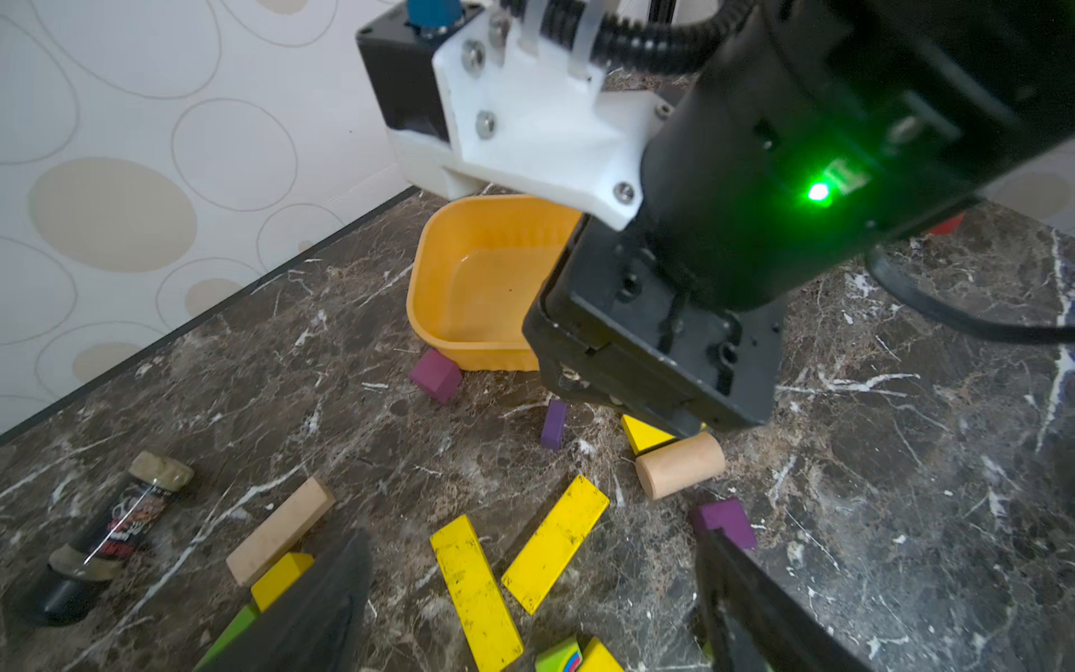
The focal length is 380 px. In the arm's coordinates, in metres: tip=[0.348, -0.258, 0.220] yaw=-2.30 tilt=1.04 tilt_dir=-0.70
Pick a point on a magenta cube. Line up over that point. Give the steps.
Magenta cube: pixel (438, 376)
Going straight down, the gripper lands at: (550, 574)
Error right in the image ~ -0.091 m
Error up in the image ~ 0.137 m
Image right, in the arm's axes = (cos(yaw), sin(yaw)) = (cos(-2.30), sin(-2.30)) = (-0.666, -0.746)
Image up, in the arm's axes = (-sin(yaw), cos(yaw)) = (0.746, -0.666)
Move = error right * image right + error up * image up = -0.091 * (-0.666, -0.746) + 0.137 * (0.746, -0.666) = (0.163, -0.023) m
Target = tip + move = (0.348, -0.258) + (0.163, -0.023) = (0.511, -0.281) m
Distance to move = sqrt(0.163**2 + (-0.023)**2) = 0.165 m
Lined up already (within 0.02 m)? 0.165 >= 0.02, so no
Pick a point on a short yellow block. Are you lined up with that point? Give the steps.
Short yellow block: pixel (263, 591)
Going straight down, the gripper lands at: (550, 574)
Error right in the image ~ -0.193 m
Error up in the image ~ -0.009 m
Image right, in the arm's axes = (cos(yaw), sin(yaw)) = (cos(-2.30), sin(-2.30)) = (-0.666, -0.746)
Image up, in the arm's axes = (-sin(yaw), cos(yaw)) = (0.746, -0.666)
Move = error right * image right + error up * image up = -0.193 * (-0.666, -0.746) + (-0.009) * (0.746, -0.666) = (0.122, 0.150) m
Target = tip + move = (0.348, -0.258) + (0.122, 0.150) = (0.470, -0.108) m
Distance to move = sqrt(0.122**2 + 0.150**2) = 0.193 m
Lined up (within 0.02 m)? 0.193 >= 0.02, so no
